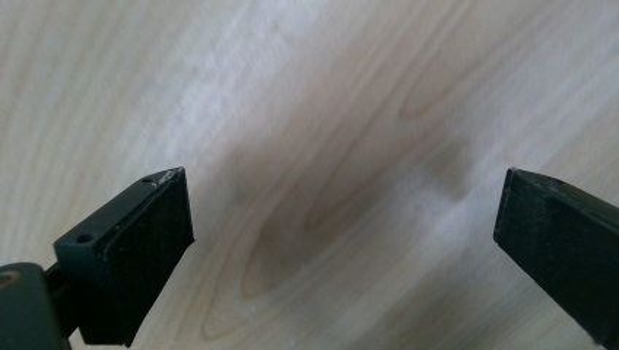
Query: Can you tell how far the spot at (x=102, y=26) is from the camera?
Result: approx. 10.2 cm
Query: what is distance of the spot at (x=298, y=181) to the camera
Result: approx. 11.2 cm
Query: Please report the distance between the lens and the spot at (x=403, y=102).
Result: approx. 10.3 cm
